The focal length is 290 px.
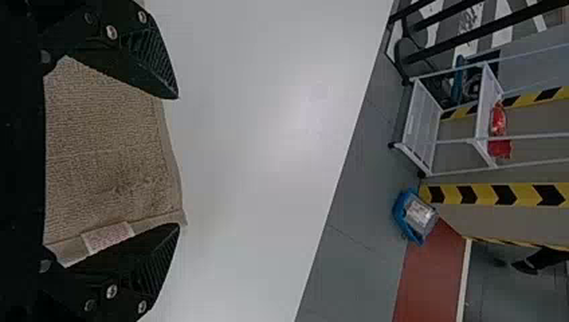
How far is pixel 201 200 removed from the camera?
0.25 m

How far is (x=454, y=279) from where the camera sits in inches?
87.91

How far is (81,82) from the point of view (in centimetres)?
19.9

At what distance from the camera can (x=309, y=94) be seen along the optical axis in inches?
13.35

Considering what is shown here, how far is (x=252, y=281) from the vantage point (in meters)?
0.27

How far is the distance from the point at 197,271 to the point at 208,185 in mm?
72

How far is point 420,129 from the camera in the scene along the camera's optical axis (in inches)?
75.49

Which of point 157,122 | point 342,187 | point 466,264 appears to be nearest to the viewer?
point 157,122

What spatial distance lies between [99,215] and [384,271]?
1761 millimetres

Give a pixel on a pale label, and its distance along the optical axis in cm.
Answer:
[106, 236], 20.7 cm

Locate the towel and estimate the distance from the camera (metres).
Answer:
[106,146], 0.209 metres

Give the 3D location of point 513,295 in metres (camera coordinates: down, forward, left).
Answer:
(1.400, 2.970, -2.307)

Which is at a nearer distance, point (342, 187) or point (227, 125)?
point (227, 125)

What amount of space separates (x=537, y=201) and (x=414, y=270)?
2.618 ft

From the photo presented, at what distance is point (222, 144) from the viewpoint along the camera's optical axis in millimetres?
269

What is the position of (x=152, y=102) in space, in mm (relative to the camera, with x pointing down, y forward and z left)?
(-46, 232, 109)

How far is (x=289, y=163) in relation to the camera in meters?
0.31

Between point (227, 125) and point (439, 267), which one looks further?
point (439, 267)

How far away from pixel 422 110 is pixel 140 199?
2036 millimetres
